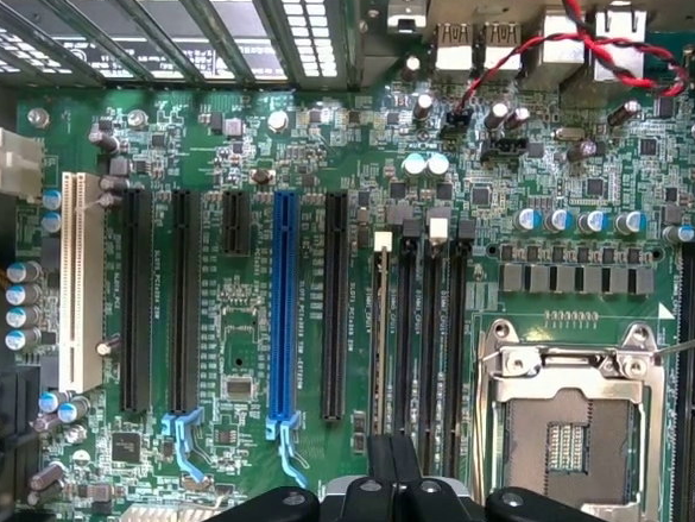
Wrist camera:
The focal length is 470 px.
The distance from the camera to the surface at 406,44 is 18.6 cm.
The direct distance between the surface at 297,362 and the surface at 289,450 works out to 3.4 cm.
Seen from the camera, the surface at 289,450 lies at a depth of 17.9 cm.
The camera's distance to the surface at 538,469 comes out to 18.5 cm.
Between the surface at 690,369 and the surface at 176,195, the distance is 21.3 cm.
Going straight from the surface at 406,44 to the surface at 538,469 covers 17.9 cm.
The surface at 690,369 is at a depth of 17.9 cm.
